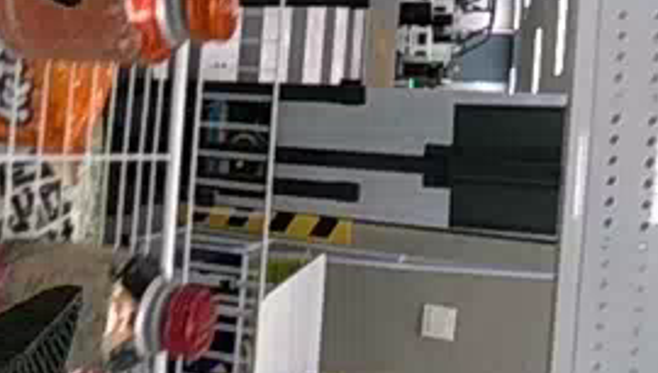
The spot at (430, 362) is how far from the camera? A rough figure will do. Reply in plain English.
Looks like 7 feet.
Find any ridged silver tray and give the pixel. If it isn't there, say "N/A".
N/A
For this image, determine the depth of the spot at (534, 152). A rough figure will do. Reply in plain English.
The camera is 4 feet from the spot at (534, 152).
